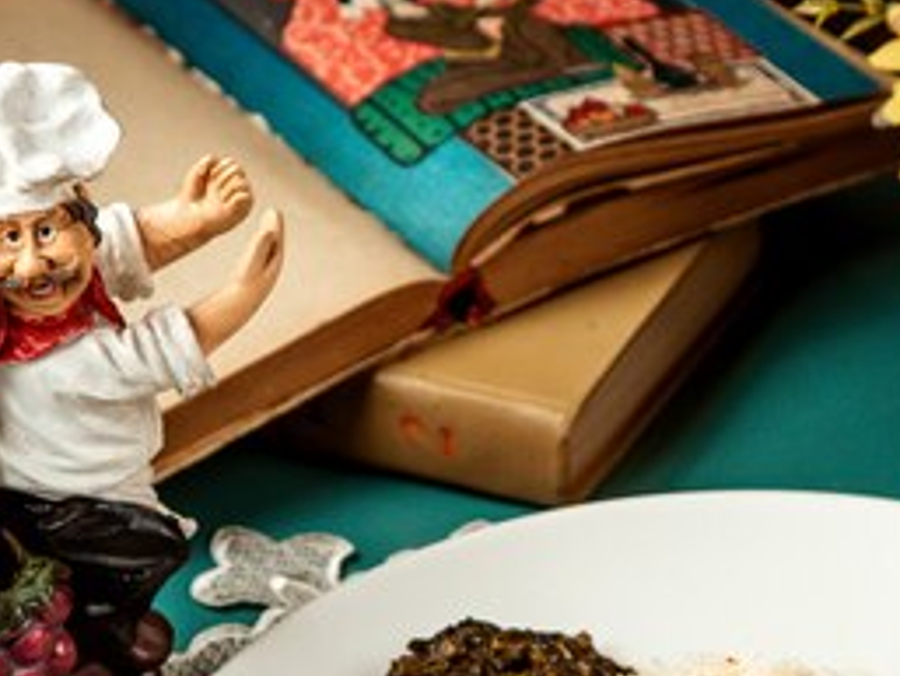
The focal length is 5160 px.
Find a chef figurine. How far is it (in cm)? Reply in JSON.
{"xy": [85, 359], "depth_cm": 121.6}
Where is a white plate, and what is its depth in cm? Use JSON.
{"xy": [761, 597], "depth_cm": 132.3}
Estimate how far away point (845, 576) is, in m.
1.324
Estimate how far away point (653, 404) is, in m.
1.458
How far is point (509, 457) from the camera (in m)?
1.405
